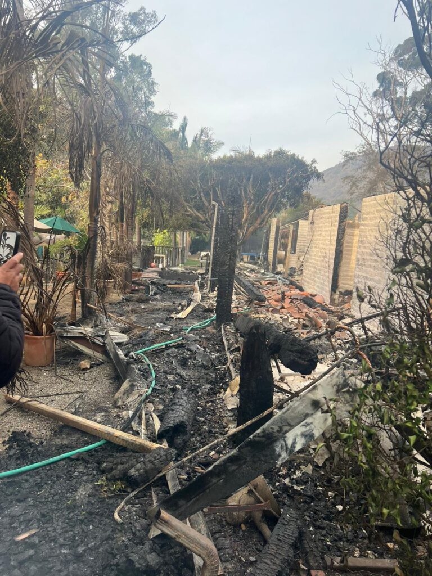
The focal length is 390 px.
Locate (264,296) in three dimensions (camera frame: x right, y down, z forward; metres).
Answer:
(1.44, 0.24, 11.70)

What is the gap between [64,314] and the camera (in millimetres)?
8164

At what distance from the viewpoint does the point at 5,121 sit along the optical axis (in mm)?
4961

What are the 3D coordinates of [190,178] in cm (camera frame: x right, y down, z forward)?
(-193, -827, 2947)

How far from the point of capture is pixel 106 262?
1061 centimetres

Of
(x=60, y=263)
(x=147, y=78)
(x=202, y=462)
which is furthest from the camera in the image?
(x=147, y=78)

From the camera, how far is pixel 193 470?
128 inches

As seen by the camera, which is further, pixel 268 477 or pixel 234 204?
pixel 234 204

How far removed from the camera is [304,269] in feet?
50.9

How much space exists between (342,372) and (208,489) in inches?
39.2

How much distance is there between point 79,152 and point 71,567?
6213mm

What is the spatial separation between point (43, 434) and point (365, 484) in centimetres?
310

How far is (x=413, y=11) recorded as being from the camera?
191 cm

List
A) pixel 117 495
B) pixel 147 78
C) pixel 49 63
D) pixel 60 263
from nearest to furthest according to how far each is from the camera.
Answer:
pixel 117 495 < pixel 49 63 < pixel 60 263 < pixel 147 78

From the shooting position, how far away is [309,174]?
28922mm

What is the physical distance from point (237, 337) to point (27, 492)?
464 centimetres

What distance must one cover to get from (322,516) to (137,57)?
96.3 feet

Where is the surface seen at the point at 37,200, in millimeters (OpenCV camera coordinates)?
(-9770, -4800, 21391)

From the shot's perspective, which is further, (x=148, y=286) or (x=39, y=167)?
(x=39, y=167)

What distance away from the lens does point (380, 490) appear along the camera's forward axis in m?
1.57

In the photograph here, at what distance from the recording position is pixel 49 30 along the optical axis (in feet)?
15.5

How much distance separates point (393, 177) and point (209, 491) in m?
2.10

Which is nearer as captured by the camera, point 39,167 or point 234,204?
point 234,204
